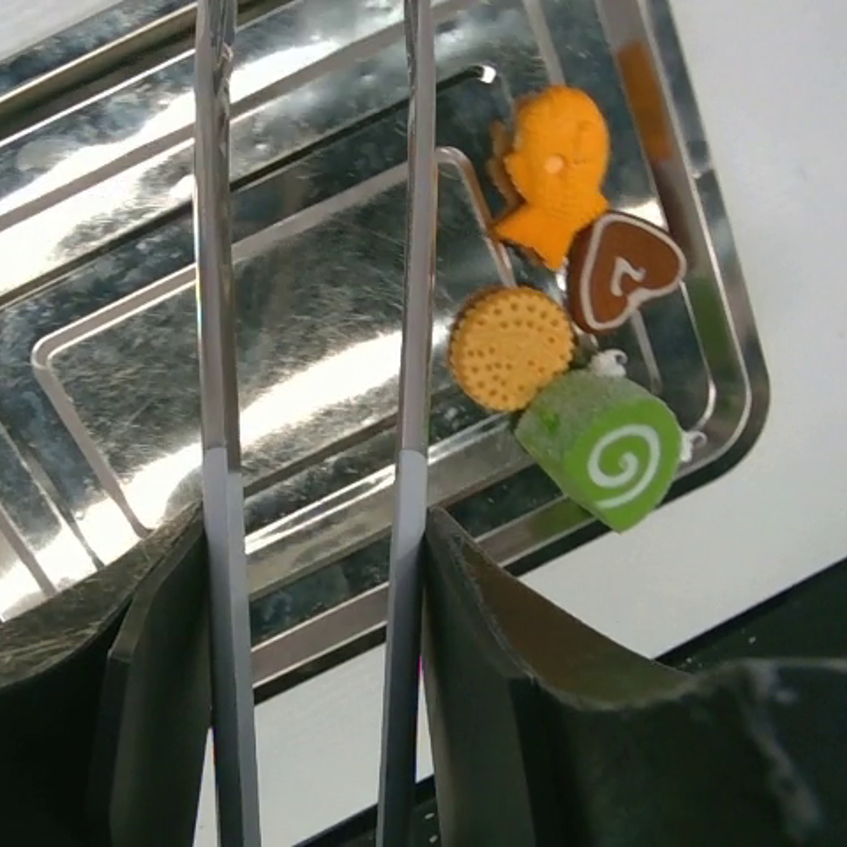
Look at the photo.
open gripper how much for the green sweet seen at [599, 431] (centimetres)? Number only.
6.4
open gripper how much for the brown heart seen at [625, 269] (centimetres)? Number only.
4.6
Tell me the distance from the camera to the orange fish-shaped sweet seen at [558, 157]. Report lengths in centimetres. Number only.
27.3
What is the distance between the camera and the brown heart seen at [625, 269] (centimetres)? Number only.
29.5
